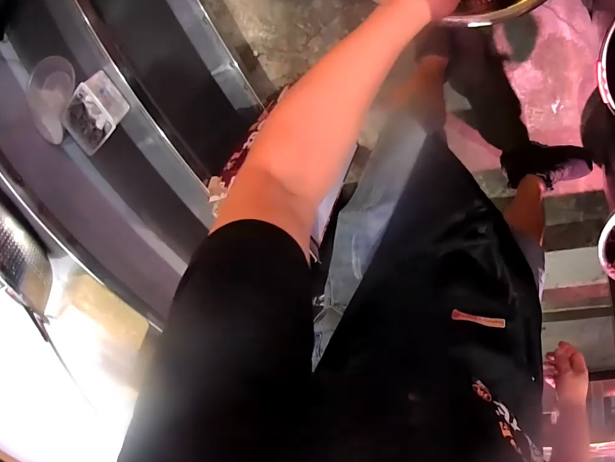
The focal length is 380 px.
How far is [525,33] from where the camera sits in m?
0.741

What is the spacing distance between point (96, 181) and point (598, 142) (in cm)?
145.0

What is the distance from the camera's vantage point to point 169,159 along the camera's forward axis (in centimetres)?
84.6

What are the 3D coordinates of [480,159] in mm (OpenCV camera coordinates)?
(541, -229, 1094)

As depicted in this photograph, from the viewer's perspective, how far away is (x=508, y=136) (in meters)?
0.979

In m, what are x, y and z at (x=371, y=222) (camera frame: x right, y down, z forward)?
(0.085, -0.011, 0.500)

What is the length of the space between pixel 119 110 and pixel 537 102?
104.1 centimetres

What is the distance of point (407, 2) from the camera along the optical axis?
1.108ft

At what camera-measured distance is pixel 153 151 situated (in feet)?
2.781

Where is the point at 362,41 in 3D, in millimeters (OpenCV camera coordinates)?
(44, -181, 331)

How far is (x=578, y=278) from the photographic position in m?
1.293

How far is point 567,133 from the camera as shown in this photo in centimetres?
86.2

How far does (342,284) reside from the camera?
51.4cm

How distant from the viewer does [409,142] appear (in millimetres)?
540

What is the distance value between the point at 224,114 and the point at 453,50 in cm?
70.2

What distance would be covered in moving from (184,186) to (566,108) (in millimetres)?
1017

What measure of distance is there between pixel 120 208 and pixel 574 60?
1.266m
